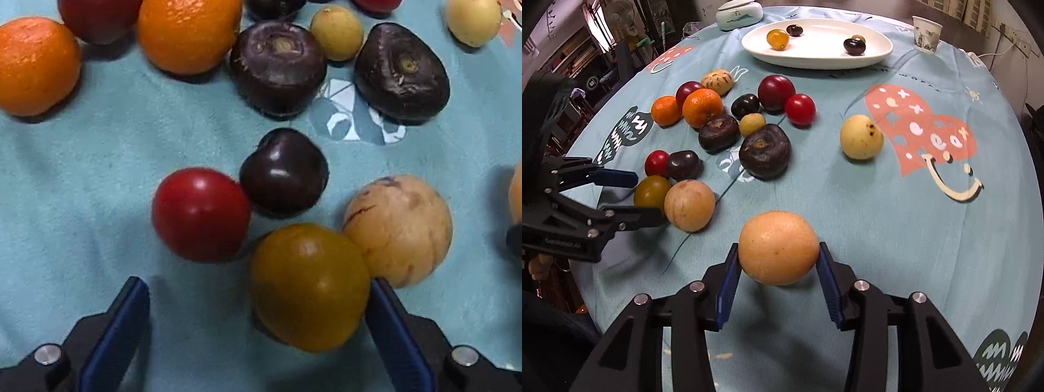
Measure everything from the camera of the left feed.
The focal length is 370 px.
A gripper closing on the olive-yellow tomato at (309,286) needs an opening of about 1.5in.
